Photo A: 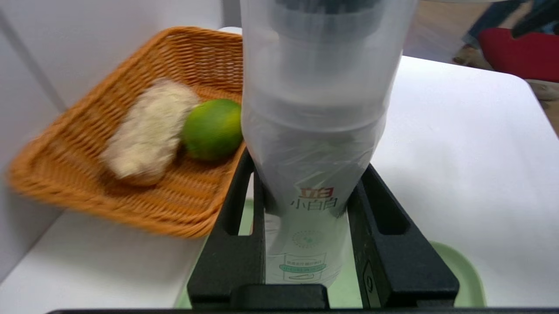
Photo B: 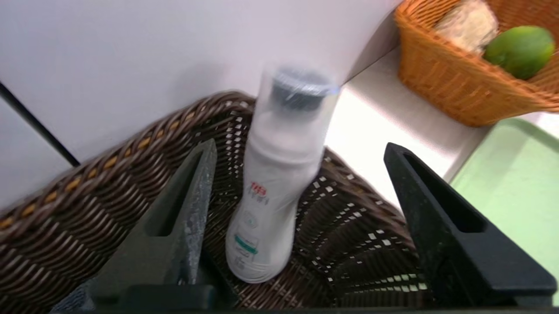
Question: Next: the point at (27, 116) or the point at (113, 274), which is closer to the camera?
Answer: point at (113, 274)

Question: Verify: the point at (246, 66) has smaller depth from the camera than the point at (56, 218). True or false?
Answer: false

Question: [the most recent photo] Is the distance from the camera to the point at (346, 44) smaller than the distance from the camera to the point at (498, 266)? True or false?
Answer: false

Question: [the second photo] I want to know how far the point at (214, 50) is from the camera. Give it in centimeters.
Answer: 17.7

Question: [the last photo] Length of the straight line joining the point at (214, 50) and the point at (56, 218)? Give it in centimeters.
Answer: 12.9

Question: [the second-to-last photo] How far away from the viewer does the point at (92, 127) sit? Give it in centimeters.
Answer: 30.0

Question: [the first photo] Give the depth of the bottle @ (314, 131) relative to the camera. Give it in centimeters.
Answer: 9.7

